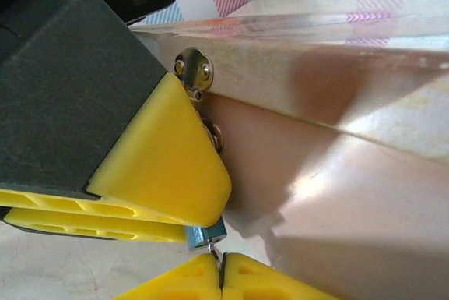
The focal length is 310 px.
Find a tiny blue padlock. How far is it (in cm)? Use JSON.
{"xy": [205, 234], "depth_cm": 9.0}
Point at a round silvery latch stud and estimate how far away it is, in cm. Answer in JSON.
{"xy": [193, 65], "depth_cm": 9.6}
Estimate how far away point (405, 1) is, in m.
0.383
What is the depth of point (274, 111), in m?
0.075
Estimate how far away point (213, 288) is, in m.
0.071
